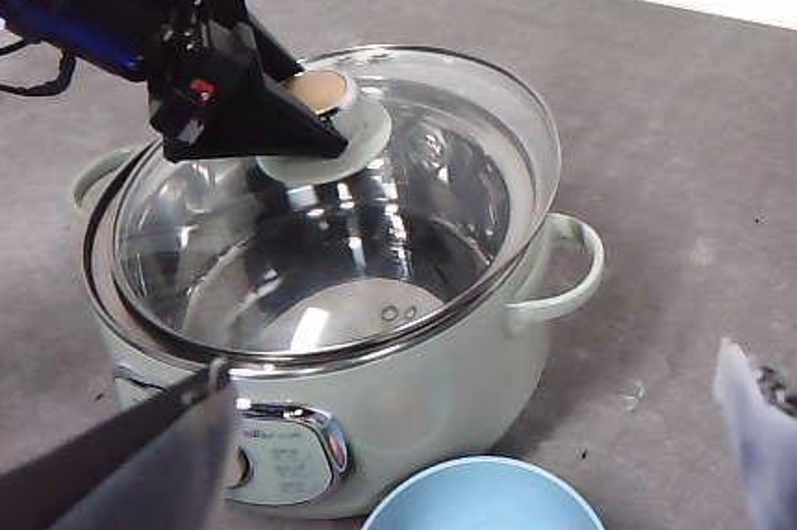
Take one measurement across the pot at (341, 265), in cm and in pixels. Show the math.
True size ≈ 22.9 cm
Opposite edges: (117, 389), (555, 183)
Size in the image = √((555 − 117)² + (389 − 183)²) = 484 px
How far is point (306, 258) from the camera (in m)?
0.52
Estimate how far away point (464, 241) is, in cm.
50.1
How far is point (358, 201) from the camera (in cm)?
51.8
